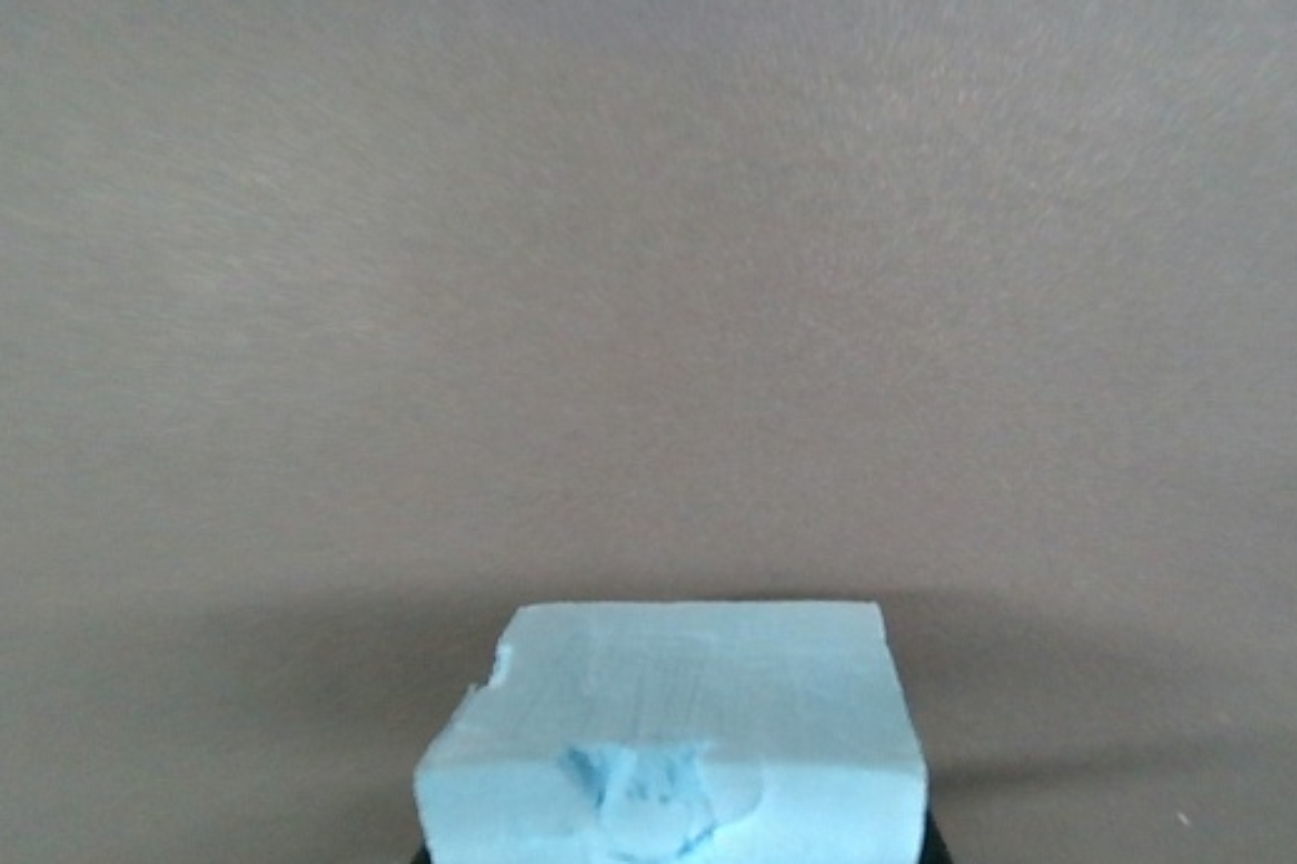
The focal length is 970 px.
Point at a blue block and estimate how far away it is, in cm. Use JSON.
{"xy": [674, 797], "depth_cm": 11.6}
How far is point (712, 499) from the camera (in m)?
0.21
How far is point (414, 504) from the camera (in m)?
0.21
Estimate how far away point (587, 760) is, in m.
0.12
